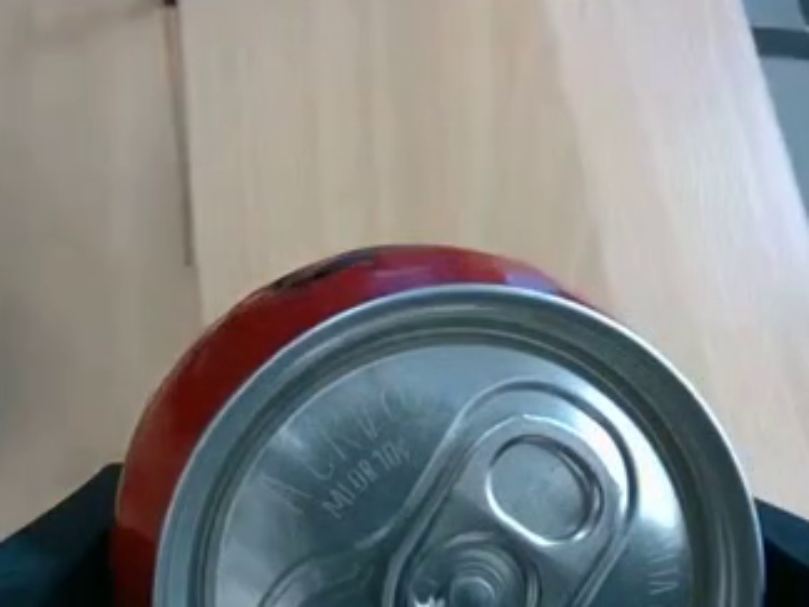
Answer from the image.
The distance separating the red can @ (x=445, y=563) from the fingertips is 33 millimetres.
